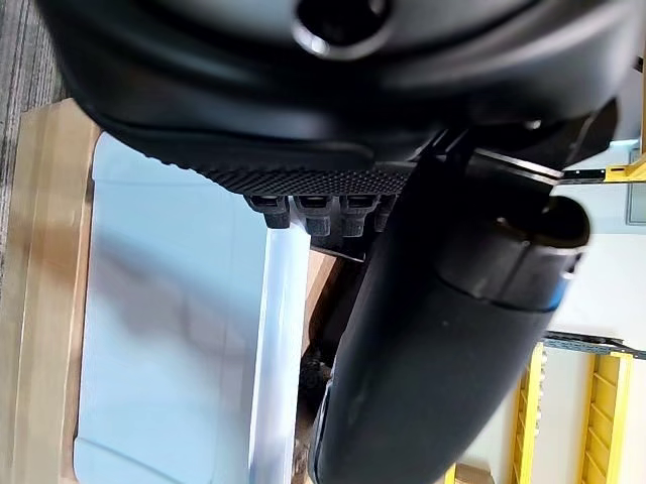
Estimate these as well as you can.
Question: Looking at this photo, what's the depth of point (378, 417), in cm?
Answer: Roughly 7.8 centimetres from the viewpoint.

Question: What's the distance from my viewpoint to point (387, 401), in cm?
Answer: That's 7.6 centimetres.

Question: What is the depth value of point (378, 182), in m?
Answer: Looks like 0.078 metres.

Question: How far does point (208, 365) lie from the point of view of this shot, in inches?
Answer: The depth is 10.2 inches.

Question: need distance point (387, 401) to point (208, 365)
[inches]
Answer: approx 8.9 inches

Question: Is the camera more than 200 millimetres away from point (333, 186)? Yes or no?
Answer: no

